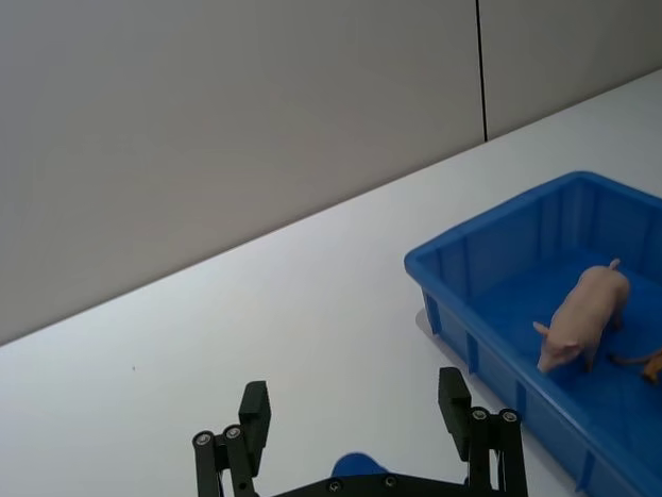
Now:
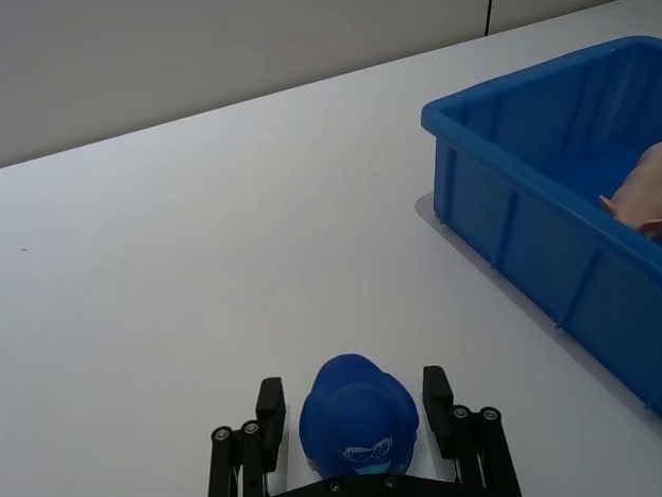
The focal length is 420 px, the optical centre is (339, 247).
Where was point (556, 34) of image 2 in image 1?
[545, 136]
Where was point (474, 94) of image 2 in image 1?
[443, 241]
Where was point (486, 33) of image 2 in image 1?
[485, 139]
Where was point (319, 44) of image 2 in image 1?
[341, 173]
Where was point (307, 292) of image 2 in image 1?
[331, 398]
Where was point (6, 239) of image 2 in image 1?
[119, 362]
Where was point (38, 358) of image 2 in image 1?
[146, 456]
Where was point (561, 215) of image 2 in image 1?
[490, 350]
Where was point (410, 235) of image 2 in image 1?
[411, 345]
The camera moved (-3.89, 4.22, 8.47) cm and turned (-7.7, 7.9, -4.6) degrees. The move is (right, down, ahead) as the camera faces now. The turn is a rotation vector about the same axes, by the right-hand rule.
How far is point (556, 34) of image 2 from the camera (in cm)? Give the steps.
Same point in image 1: (545, 136)
Lens distortion: small
Corrected for the turn = (545, 136) rotated by (7.7, -7.9, 4.6) degrees = (494, 96)
Disparity in x = 494 - 556 = -62 px
Pixels from centre = 494 - 339 = 155 px
Depth = (focal length × move right - pixels from centre × move ahead) / disparity = (420 × (-3.89) - 155 × 8.47) / (-62) = (-1633.8 - 1312.85) / (-62) = -2946.65 / (-62) = 47.5 cm
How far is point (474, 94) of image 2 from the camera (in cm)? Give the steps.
Same point in image 1: (443, 241)
Lens distortion: small
Corrected for the turn = (443, 241) rotated by (7.7, -7.9, 4.6) degrees = (386, 191)
Disparity in y = 191 - 94 = 97 px
Pixels from centre = 191 - 247 = -56 px
Depth = (focal length × move down - pixels from centre × move ahead) / disparity = (420 × 4.22 - (-56) × 8.47) / 97 = (1772.4 - (-474.32)) / 97 = 2246.72 / 97 = 23.2 cm
